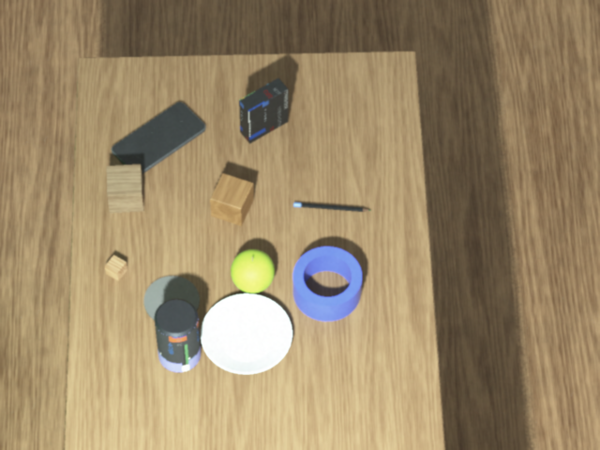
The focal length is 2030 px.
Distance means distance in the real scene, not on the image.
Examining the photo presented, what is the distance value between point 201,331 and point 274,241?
20.0 centimetres

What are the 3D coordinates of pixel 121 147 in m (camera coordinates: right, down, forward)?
(-0.295, -0.128, 3.349)

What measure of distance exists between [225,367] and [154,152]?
16.73 inches

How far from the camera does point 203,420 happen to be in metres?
3.10

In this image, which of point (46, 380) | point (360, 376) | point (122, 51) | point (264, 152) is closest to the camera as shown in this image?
point (360, 376)

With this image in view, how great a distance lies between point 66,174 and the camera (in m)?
4.08

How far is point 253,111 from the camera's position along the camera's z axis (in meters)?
3.29

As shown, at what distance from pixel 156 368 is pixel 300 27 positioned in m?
1.32

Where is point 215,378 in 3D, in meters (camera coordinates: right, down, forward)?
(-0.131, 0.236, 3.134)

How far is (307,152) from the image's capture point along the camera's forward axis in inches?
132.13

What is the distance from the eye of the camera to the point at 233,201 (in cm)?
324.2

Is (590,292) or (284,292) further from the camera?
(590,292)

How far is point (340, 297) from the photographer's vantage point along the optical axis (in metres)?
3.15

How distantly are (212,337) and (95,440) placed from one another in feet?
0.80

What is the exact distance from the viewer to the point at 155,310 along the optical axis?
3.19 m

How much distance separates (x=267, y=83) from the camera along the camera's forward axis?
331.3 centimetres

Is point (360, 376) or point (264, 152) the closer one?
point (360, 376)
